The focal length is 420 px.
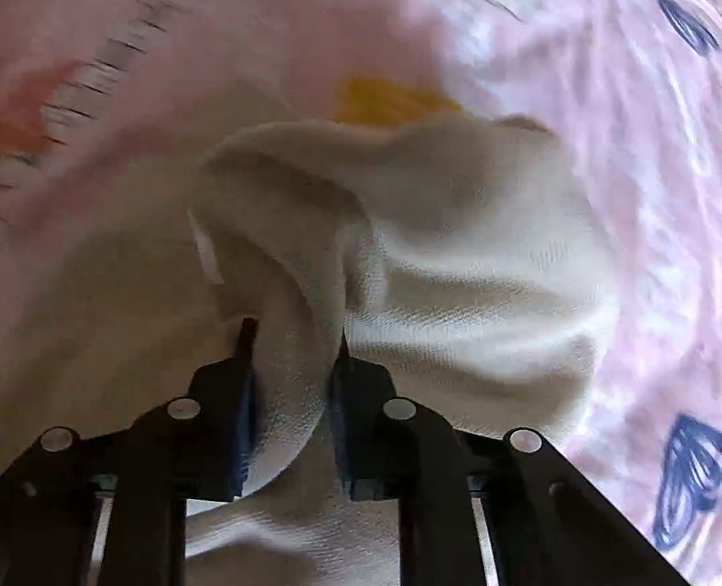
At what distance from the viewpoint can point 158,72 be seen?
319 millimetres

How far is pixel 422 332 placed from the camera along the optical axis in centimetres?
13.5

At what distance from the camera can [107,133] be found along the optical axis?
29.9 cm

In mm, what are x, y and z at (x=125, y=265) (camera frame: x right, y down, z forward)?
(-172, -16, 271)

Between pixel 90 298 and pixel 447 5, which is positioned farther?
pixel 447 5

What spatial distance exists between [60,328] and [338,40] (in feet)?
1.141

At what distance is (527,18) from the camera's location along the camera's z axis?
353 mm

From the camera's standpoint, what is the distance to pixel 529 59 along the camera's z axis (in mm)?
337

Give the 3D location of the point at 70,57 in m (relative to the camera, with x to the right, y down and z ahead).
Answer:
(-0.322, -0.259, 0.326)

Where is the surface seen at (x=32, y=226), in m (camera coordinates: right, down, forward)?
(-0.279, -0.048, 0.272)

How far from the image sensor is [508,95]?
323 millimetres

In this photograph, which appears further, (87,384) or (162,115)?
(162,115)

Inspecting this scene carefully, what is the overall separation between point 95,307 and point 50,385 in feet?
0.240

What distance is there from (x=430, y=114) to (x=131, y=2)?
0.385 meters

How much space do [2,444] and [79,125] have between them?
0.302 meters

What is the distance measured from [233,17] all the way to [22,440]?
0.442 m

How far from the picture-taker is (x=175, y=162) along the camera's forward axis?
29.5 cm

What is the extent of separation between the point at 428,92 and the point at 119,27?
35.3cm

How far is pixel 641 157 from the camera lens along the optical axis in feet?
1.031

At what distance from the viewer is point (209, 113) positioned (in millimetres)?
308

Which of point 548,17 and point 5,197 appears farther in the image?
point 548,17
